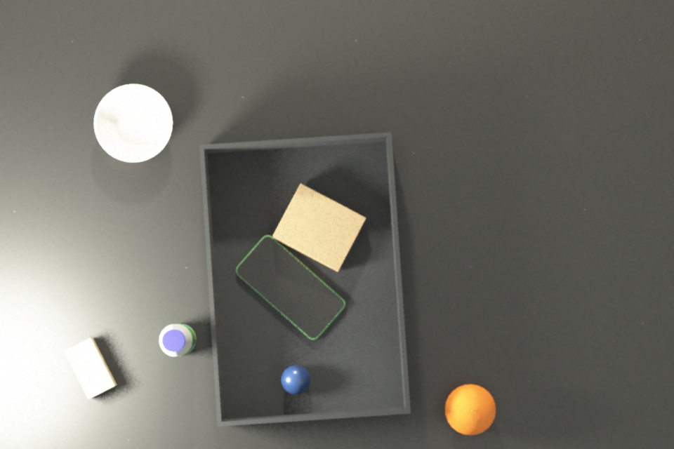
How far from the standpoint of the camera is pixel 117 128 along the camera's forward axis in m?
2.778

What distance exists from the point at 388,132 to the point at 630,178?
35.0 cm

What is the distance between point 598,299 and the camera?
2774 mm

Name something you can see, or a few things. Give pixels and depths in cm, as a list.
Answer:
- phone (290, 287): 276.2 cm
- bowl (133, 123): 277.9 cm

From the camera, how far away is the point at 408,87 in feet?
9.142

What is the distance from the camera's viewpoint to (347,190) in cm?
277.6

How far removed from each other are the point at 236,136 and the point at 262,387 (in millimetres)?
350

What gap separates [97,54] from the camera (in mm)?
2787

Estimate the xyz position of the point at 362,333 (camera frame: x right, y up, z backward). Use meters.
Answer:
(0.035, -0.151, -2.767)

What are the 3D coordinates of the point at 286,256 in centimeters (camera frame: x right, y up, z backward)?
(-7.0, -4.4, -276.4)

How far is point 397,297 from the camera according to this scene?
272.0 cm

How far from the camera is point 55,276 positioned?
2.773 meters

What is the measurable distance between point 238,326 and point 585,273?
1.596 feet

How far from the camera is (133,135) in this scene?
277.8cm

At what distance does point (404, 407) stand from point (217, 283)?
30.9 cm
